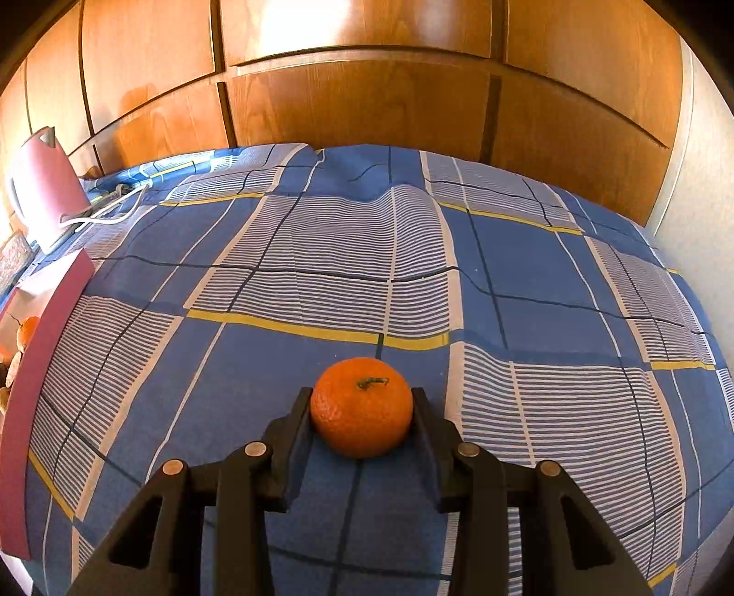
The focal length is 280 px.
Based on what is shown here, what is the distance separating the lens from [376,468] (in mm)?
98

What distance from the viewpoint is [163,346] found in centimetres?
14.0

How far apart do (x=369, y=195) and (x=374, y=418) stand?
0.22 metres

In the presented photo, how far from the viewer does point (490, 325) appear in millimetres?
152

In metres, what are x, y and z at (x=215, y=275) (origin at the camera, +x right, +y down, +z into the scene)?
(-0.111, -0.018, 0.187)

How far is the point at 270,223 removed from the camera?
0.23 m

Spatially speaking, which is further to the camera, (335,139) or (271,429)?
(335,139)

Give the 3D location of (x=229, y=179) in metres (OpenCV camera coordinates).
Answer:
(-0.165, -0.147, 0.295)

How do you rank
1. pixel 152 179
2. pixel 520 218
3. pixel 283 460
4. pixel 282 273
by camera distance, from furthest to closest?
1. pixel 152 179
2. pixel 520 218
3. pixel 282 273
4. pixel 283 460

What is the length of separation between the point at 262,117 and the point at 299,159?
14.4cm

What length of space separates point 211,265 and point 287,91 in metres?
0.30

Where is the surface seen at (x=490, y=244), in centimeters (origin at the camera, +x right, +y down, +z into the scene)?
(10.0, -4.5, 21.3)

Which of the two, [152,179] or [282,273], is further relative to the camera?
[152,179]

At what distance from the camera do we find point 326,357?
13.9 cm

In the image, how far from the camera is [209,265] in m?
0.20

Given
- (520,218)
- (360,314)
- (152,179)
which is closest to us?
(360,314)

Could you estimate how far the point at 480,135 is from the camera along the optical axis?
335mm

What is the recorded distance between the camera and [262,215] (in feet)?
0.80

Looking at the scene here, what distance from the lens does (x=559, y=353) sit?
0.14 m

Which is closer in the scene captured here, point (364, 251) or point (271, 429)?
point (271, 429)

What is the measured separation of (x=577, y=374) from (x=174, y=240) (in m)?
0.34

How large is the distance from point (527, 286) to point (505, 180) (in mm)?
187

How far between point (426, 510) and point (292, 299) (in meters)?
0.14
